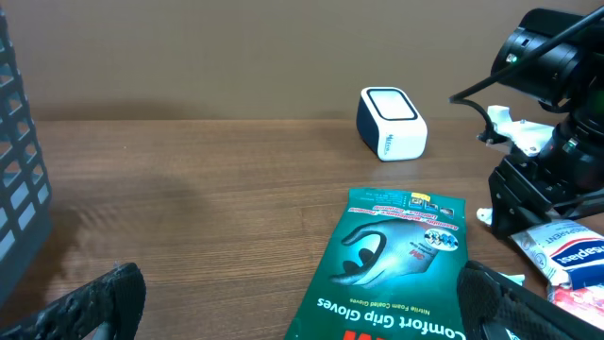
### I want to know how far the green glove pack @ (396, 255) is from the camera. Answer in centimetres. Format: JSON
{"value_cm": 28.9}

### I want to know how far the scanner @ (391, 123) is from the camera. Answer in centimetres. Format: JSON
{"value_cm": 48.0}

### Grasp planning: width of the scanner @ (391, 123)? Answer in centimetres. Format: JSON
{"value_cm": 11.6}

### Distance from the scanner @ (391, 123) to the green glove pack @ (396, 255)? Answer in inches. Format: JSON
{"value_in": 9.9}

